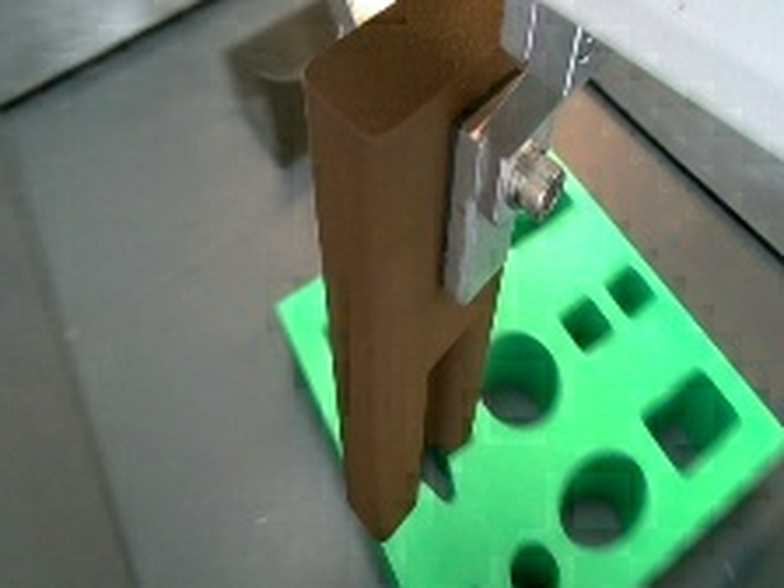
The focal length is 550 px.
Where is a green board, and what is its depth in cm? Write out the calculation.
Position in the image: (614, 432)
Edges: (393, 582), (683, 313)
Apparent size = √((683 − 393)² + (582 − 313)²) = 396 px
True size ≈ 22.7 cm
Distance = focal length × true size / apparent size = 550 × 22.7 / 396 = 31.5 cm
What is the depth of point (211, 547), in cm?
35.2
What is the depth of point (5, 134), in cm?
53.0
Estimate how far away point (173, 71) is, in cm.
56.4
